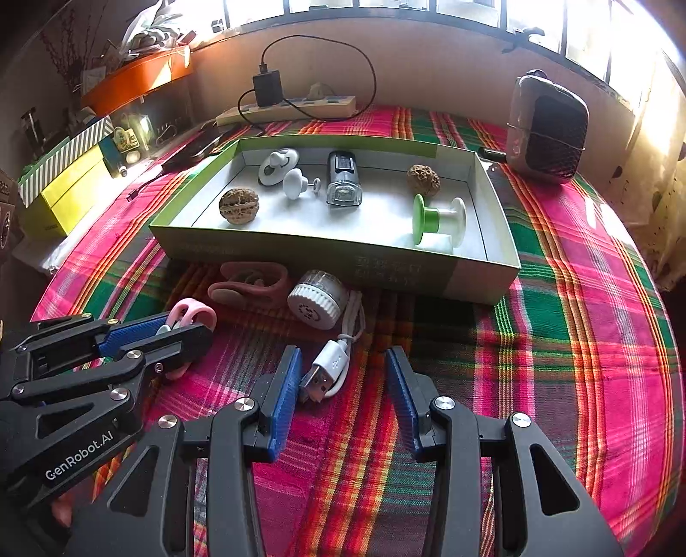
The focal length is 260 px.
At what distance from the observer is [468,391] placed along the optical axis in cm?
11.3

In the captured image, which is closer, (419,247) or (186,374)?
(186,374)

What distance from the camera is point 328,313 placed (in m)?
0.12

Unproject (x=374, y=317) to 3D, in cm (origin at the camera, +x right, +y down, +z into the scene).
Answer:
(1.8, 1.6, 14.2)

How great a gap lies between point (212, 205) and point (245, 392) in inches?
6.90

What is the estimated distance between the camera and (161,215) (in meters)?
0.16

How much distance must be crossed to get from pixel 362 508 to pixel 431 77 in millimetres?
583

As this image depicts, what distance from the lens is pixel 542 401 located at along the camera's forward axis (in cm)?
10.3

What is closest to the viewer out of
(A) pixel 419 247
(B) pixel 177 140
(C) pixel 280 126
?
(A) pixel 419 247

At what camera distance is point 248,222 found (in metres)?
0.20

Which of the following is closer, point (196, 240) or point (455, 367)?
point (455, 367)

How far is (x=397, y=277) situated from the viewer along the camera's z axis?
0.14 m

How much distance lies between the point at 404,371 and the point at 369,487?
0.06 metres

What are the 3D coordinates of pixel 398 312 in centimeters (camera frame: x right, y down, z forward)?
(3.2, 1.4, 14.3)

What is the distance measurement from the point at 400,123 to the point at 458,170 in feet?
0.65

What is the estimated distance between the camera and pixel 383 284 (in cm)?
14.7

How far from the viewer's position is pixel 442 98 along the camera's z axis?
1.265 ft
